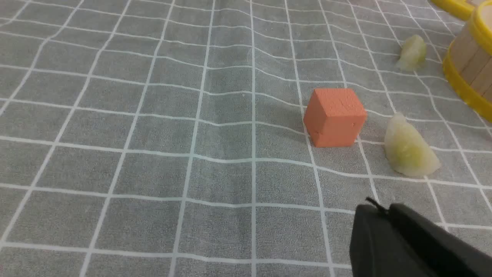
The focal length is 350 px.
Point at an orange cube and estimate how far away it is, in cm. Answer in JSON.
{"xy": [334, 122], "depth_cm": 26.8}
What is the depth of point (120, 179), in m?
0.232
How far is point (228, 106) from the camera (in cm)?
30.4
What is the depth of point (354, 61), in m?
0.401
